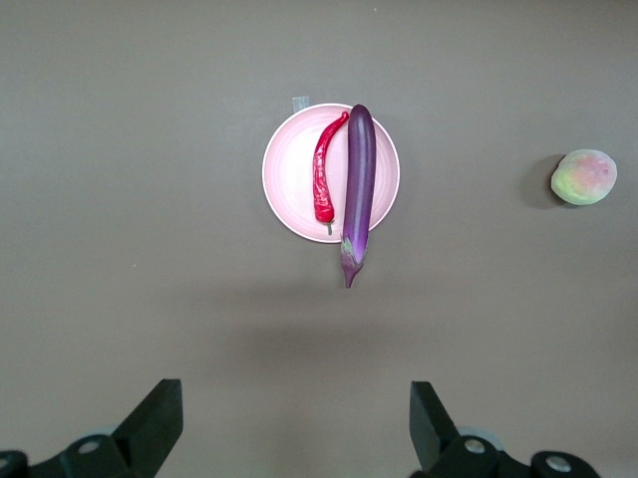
Prompt: Tell me how far the end effector's fingertips are from the chili. Tell me briefly.
Response: 16.4 inches, roughly.

Prompt: how much do i slide the jaws over and up or down so they're lined up on the pink plate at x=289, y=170
Tell me briefly.
Response: Adjust 1.5 inches left and 5.2 inches up.

Prompt: Give the along-axis distance from the fingertip plane to the pink plate. Tell me briefly.
Response: Something like 16.2 inches.

